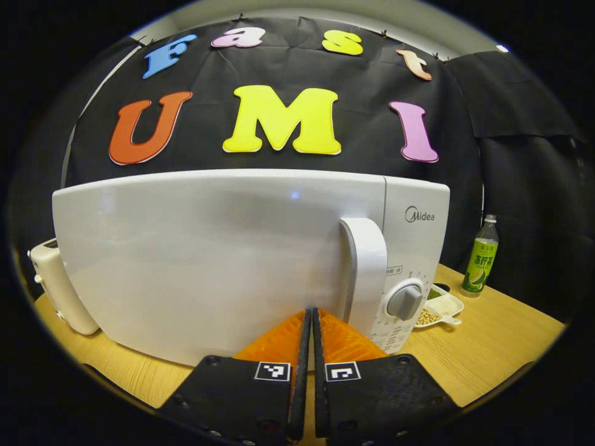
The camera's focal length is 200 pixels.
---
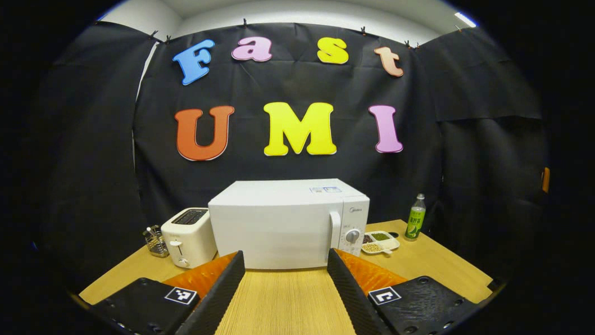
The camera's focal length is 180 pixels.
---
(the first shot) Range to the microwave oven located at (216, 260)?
It's 116 mm away.

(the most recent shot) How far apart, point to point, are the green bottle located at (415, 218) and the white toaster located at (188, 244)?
It's about 703 mm.

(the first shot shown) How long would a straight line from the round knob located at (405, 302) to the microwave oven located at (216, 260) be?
142 mm

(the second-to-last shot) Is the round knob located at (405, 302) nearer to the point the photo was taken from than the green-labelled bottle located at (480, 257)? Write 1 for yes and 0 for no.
1

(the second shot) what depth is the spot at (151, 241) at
387 mm, roughly.

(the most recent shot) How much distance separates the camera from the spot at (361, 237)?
I'd say 409 mm.

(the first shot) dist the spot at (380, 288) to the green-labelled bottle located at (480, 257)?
Straight line: 345 mm.

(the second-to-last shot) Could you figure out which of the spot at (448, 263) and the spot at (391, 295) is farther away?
The spot at (448, 263) is more distant.

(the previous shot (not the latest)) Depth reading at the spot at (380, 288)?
About 103 mm from the camera.

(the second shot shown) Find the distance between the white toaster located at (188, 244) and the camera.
Roughly 349 mm.

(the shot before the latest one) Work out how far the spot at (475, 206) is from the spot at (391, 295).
The distance is about 803 mm.

